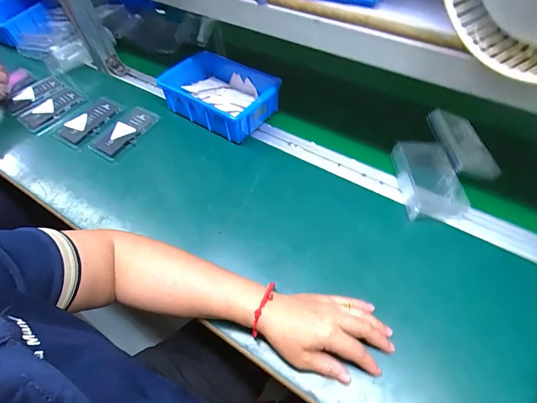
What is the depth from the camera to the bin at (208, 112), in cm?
61.5
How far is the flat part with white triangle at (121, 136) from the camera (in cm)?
60.5
